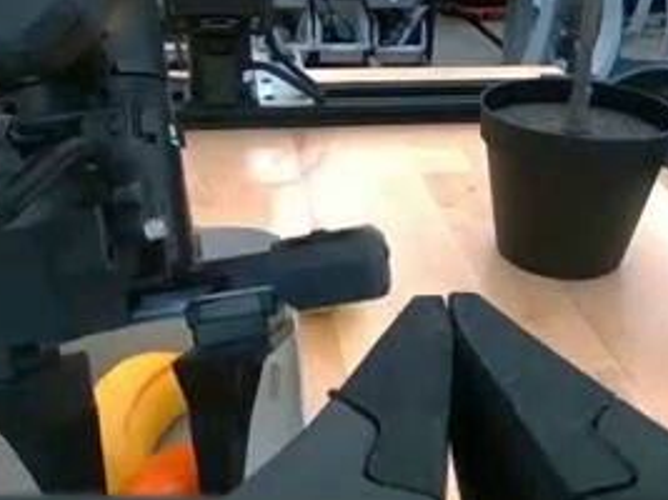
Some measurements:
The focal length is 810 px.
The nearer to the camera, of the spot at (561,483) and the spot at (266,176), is the spot at (561,483).
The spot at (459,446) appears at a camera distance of 3.5 inches.
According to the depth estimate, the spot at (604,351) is 16.6 inches from the camera.
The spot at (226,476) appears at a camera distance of 10.5 inches.
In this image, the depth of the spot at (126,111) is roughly 9.3 inches.
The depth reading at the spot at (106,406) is 12.9 inches.
